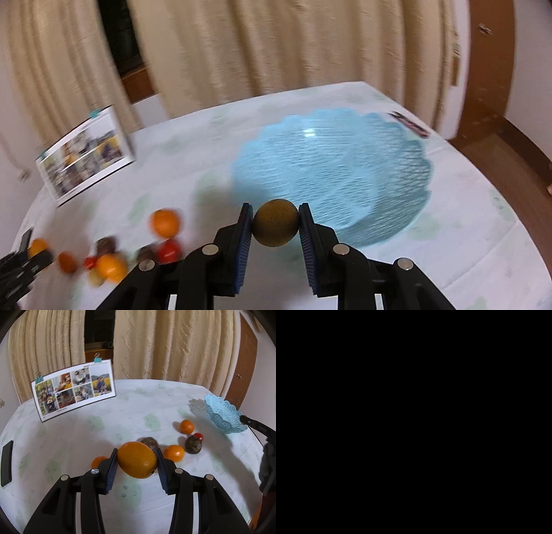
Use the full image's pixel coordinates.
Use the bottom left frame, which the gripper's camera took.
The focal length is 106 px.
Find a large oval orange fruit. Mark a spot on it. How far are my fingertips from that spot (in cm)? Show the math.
Where the fingertips would meet: at (136, 451), depth ≈ 13.1 cm
Large oval orange fruit: at (137, 459), depth ≈ 9.3 cm
Forward = object depth - fingertip depth = 9.3 - 13.1 = -3.8 cm
Right of the fingertips ≈ 0.1 cm
Down from the fingertips ≈ -0.2 cm
Total distance = sqrt(forward^2 + right^2 + down^2) = sqrt((-3.8)^2 + 0.1^2 + (-0.2)^2) = 3.8 cm
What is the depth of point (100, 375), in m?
0.322
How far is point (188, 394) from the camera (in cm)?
45.5
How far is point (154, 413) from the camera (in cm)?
31.8
